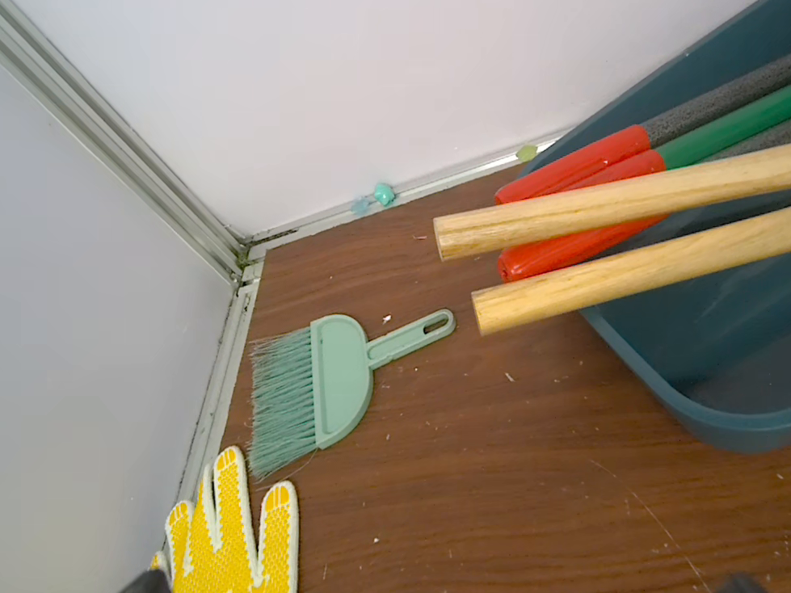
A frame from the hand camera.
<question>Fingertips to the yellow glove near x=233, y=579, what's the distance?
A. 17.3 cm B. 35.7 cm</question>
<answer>B. 35.7 cm</answer>
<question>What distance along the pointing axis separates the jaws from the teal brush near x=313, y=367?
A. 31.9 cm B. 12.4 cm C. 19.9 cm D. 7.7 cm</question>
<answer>A. 31.9 cm</answer>
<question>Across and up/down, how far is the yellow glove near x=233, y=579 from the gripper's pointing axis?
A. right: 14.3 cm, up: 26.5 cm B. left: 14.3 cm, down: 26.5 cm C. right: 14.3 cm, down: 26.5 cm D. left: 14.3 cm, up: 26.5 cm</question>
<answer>B. left: 14.3 cm, down: 26.5 cm</answer>
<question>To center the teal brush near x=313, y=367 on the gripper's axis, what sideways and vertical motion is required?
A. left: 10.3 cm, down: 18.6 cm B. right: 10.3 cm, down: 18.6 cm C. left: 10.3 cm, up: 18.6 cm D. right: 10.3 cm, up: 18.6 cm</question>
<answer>A. left: 10.3 cm, down: 18.6 cm</answer>
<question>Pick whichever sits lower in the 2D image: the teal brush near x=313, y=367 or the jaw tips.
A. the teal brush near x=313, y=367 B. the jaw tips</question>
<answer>B. the jaw tips</answer>
